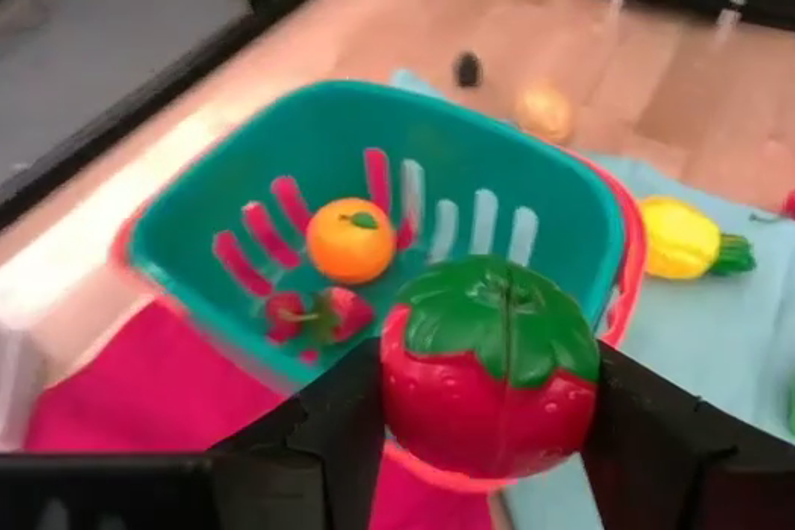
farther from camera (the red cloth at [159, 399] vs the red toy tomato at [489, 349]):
The red cloth
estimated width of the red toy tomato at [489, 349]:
3.8 centimeters
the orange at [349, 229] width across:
5.2 centimeters
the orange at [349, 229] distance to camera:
28.7 centimeters
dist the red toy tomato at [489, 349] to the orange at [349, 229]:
21.8 centimeters
